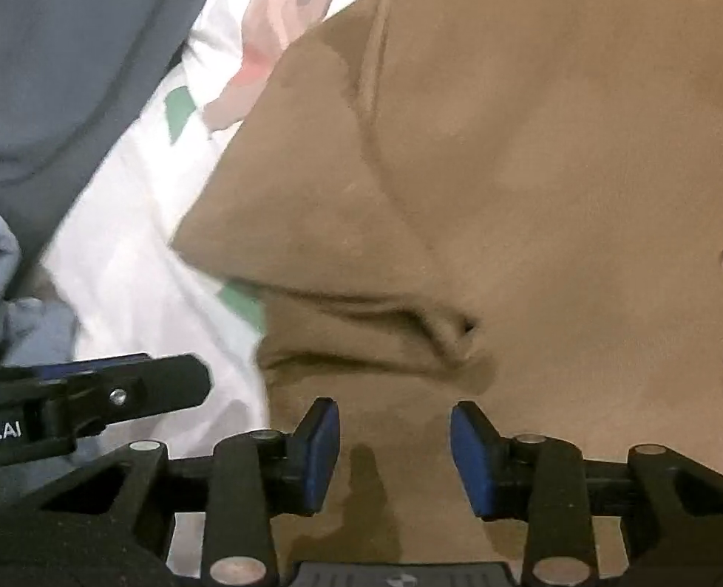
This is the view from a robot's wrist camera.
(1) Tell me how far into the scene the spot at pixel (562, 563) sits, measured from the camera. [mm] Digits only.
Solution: 56
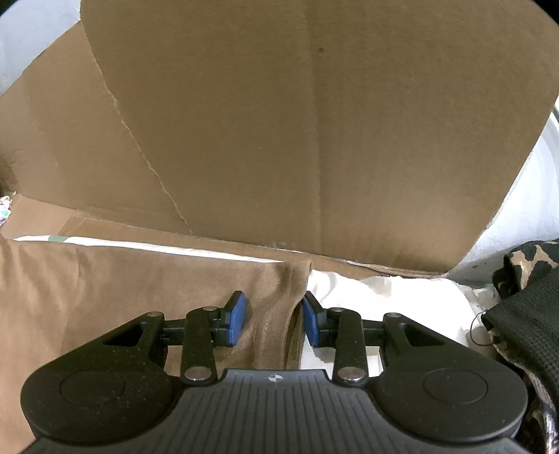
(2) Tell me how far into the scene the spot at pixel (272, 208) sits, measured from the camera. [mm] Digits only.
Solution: 172
